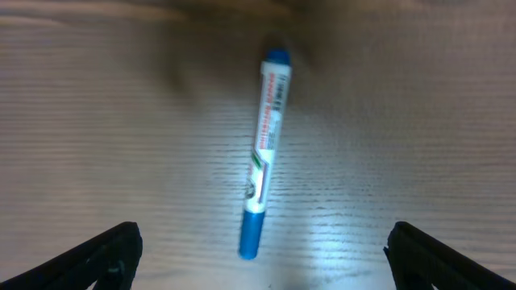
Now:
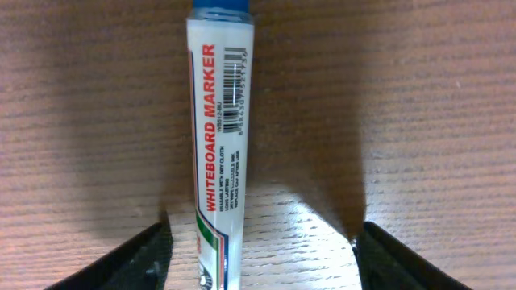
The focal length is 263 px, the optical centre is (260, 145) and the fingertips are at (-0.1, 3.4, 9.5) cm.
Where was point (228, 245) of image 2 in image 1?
[267, 169]
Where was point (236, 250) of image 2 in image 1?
[270, 174]
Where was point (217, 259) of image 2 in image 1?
[260, 177]
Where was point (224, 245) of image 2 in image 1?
[265, 169]
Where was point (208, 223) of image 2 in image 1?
[258, 156]
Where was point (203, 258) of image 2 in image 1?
[253, 176]
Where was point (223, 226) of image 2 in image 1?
[266, 158]
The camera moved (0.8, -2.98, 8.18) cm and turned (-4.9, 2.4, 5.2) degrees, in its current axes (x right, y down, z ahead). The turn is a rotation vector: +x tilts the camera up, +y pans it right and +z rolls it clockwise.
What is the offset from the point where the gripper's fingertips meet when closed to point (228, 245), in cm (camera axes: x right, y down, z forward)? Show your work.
Same point in image 1: (267, 169)
Lens distortion: small
With the camera's turn undone = (267, 169) rotated by (4.9, -2.4, -5.2) degrees = (257, 146)
Parallax in y = 146 − 245 = -99 px
Pixels from centre = 146 − 145 = 1 px
Depth = (focal length × move down − pixels from centre × move ahead) ÷ parallax = (263 × (-2.98) − 1 × 8.18) ÷ (-99) = (-783.74 − 8.18) ÷ (-99) = -791.92 ÷ (-99) = 8.0 cm
Right of the camera = (x − centre x) × depth ÷ focal length = (228 − 260) × 8.0 ÷ 263 = -1.0 cm
Down from the camera = (y − centre y) × depth ÷ focal length = (245 − 145) × 8.0 ÷ 263 = 3.0 cm
From the fingertips = (right, down, depth) − fingertips = (-1.0, 3.0, 8.0) − (-0.1, 3.4, 9.5) = (-0.9, -0.4, -1.5) cm
Between the fingers? yes
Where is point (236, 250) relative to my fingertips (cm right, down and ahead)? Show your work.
Same point in image 1: (270, 174)
Lens distortion: small
With the camera's turn undone = (270, 174) rotated by (4.9, -2.4, -5.2) degrees = (261, 151)
Parallax in y = 151 − 250 = -99 px
Pixels from centre = 151 − 145 = 6 px
Depth = (focal length × move down − pixels from centre × move ahead) ÷ parallax = (263 × (-2.98) − 6 × 8.18) ÷ (-99) = (-783.74 − 49.08) ÷ (-99) = -832.82 ÷ (-99) = 8.4 cm
Right of the camera = (x − centre x) × depth ÷ focal length = (236 − 260) × 8.4 ÷ 263 = -0.8 cm
Down from the camera = (y − centre y) × depth ÷ focal length = (250 − 145) × 8.4 ÷ 263 = 3.4 cm
From the fingertips = (right, down, depth) − fingertips = (-0.8, 3.4, 8.4) − (-0.1, 3.4, 9.5) = (-0.7, 0.0, -1.1) cm
Between the fingers? yes
